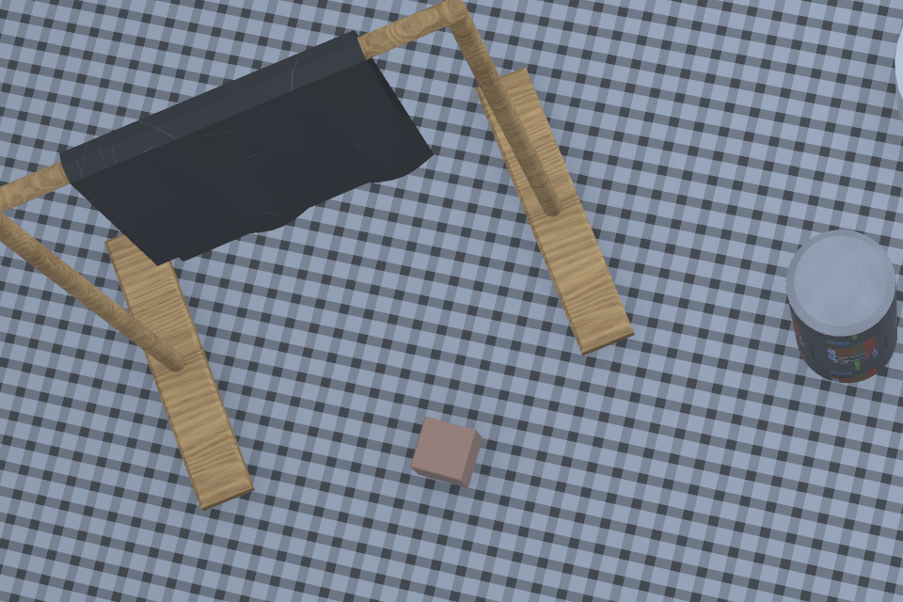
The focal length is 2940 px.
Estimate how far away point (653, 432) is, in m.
1.560
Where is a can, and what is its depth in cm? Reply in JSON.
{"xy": [843, 305], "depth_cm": 142.3}
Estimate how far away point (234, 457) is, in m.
1.580
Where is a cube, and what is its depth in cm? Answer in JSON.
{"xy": [446, 451], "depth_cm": 154.6}
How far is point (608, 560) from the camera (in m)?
1.549
